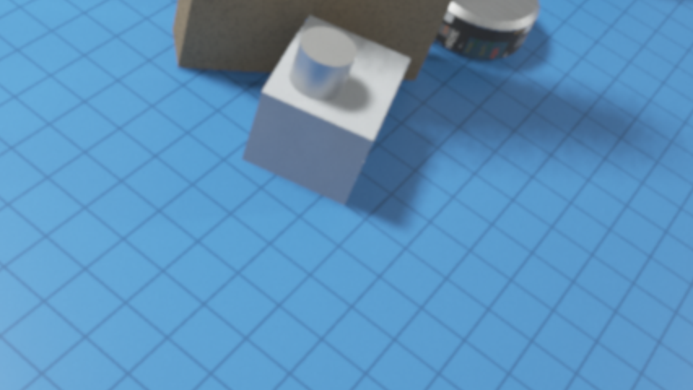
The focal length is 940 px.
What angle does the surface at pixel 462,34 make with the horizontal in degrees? 90
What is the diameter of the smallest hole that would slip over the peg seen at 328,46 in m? 0.03
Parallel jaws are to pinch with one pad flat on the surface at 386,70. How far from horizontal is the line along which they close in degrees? 90
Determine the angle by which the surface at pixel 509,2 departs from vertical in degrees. 90
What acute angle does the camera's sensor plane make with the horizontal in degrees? 44
